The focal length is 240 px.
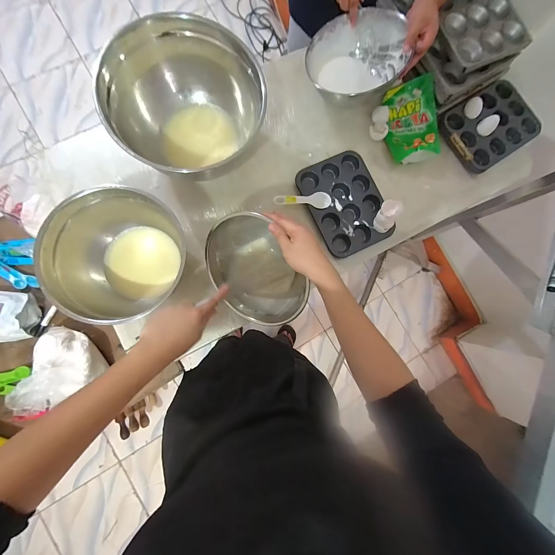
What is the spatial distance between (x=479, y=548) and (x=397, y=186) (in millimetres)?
676

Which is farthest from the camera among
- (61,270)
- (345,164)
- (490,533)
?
(345,164)

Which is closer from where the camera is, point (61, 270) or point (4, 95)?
point (61, 270)

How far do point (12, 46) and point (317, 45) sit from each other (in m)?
1.788

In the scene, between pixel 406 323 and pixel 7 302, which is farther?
pixel 406 323

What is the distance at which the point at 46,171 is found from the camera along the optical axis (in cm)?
56.6

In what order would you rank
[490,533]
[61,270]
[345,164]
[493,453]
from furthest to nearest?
[493,453], [345,164], [61,270], [490,533]

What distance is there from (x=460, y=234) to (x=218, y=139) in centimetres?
105.4

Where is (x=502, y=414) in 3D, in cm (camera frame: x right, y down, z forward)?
(105.2, 64.3, 113.0)

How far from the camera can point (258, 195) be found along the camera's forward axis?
2.114 feet

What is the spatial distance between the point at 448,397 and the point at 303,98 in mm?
1654

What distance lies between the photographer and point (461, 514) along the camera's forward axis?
0.218m

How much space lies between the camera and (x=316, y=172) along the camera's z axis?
62.4 centimetres

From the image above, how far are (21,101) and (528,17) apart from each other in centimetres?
211.3

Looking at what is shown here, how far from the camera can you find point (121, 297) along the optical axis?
0.525 metres

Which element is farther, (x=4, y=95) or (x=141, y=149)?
(x=4, y=95)

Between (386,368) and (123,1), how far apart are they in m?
2.280

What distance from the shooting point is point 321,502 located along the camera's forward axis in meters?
0.277

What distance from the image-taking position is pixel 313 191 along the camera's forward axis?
2.028 feet

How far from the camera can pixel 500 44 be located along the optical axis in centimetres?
57.7

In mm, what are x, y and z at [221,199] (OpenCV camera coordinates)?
(-145, -203, 626)

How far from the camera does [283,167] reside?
0.655m

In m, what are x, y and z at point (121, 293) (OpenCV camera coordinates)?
(-0.342, 0.034, 0.530)
